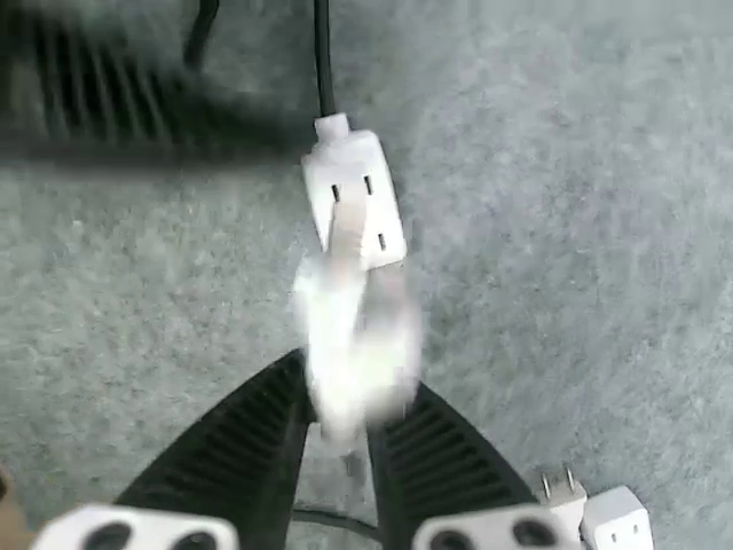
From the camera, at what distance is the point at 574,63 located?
0.203 metres

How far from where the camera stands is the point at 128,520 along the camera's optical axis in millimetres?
70

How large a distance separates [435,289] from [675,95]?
126 mm

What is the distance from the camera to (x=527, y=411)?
24.6 centimetres

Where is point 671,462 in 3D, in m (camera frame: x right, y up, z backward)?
(0.154, -0.097, -0.270)

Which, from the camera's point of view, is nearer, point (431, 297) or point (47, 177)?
point (47, 177)

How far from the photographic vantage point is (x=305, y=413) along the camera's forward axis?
109 mm

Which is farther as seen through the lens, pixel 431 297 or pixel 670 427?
pixel 670 427

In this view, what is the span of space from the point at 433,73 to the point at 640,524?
0.235 metres

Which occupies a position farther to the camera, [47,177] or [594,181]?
[594,181]

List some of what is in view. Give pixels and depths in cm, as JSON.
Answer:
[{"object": "white outlet socket", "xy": [380, 211], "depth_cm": 18.7}, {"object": "white two-prong plug", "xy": [353, 344], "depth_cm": 11.1}]

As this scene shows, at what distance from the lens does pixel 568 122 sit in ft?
0.685

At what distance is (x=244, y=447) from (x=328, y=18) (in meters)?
0.153

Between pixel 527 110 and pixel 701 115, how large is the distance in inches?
3.05

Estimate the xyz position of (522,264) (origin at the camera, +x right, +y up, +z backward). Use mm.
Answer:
(64, 5, -224)

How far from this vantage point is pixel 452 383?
235 millimetres

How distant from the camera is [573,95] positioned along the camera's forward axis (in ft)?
0.676

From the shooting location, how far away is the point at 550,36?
0.650ft
